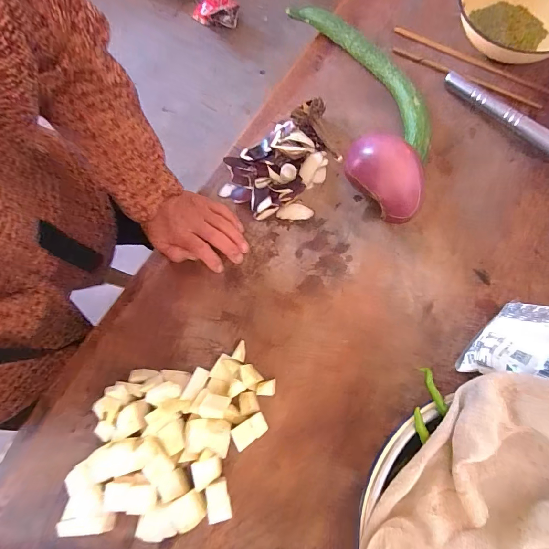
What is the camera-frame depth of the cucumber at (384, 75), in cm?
50.5
